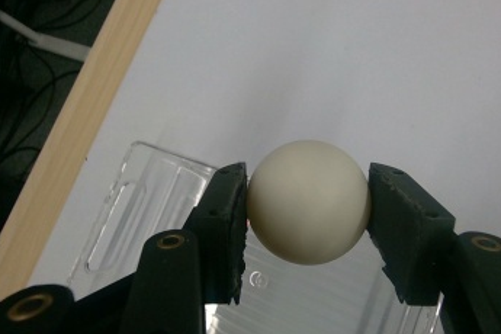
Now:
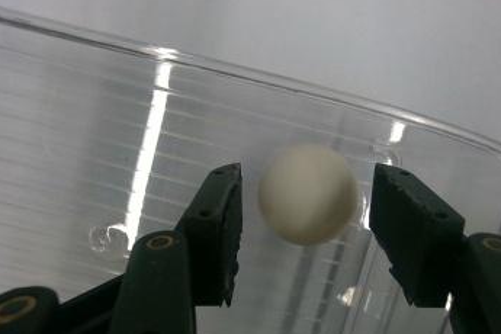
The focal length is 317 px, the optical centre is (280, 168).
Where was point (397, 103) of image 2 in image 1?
hidden
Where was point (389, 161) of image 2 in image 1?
hidden
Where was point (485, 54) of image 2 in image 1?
[479, 206]
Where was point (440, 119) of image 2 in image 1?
hidden
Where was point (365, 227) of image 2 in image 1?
hidden
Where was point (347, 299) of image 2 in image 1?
out of view
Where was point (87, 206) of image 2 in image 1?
[252, 260]
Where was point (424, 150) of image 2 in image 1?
hidden
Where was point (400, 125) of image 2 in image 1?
hidden
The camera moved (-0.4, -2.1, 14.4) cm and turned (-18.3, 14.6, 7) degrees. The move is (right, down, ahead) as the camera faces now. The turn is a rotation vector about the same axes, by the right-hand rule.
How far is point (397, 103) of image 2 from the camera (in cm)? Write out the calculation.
In image 1: hidden, so can't triangulate
Estimated depth ≈ 15.3 cm
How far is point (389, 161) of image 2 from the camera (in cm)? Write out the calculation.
In image 1: hidden, so can't triangulate
Estimated depth ≈ 15.6 cm
